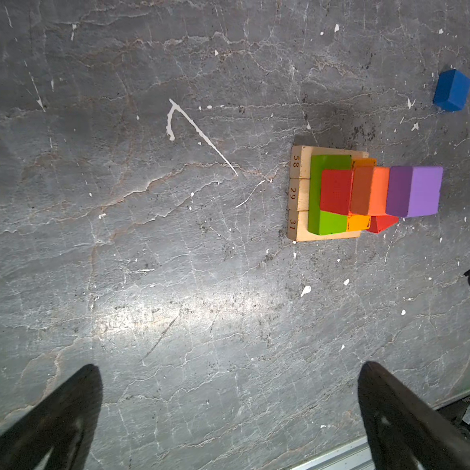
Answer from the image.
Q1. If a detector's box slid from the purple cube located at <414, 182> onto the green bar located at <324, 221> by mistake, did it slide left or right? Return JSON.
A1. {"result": "left"}

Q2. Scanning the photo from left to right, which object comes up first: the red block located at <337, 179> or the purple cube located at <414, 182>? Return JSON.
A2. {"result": "the red block"}

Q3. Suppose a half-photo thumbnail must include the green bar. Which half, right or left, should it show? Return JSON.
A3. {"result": "right"}

